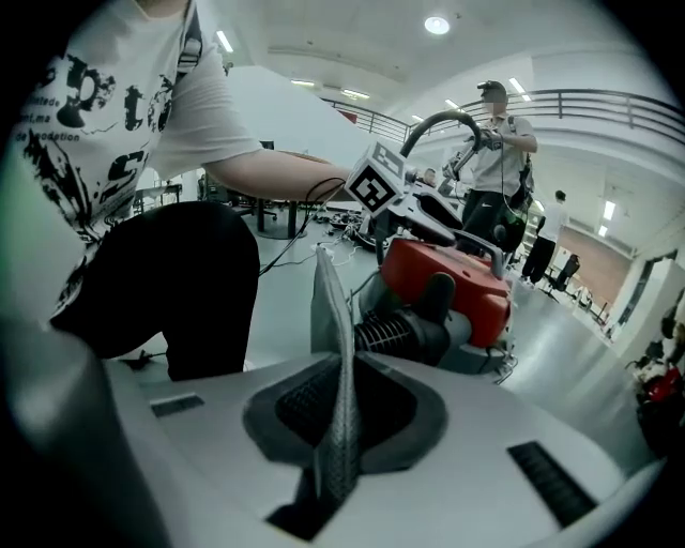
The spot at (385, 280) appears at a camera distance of 23.6 centimeters.
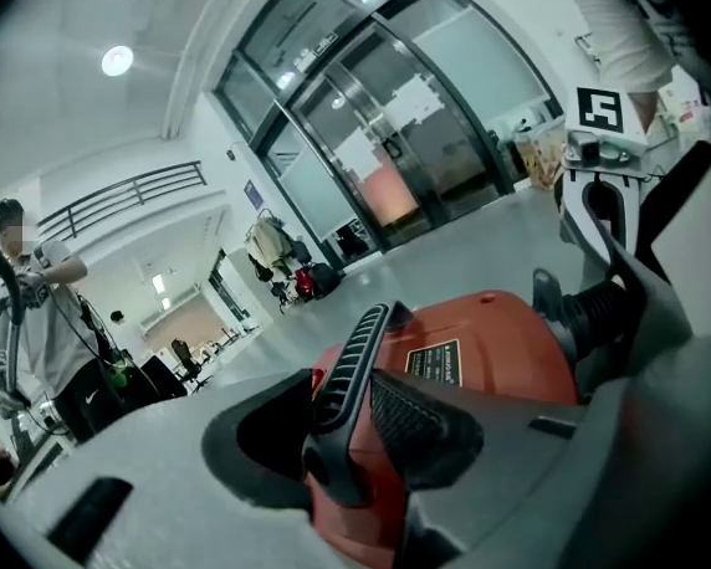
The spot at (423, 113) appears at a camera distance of 153.2 centimeters.
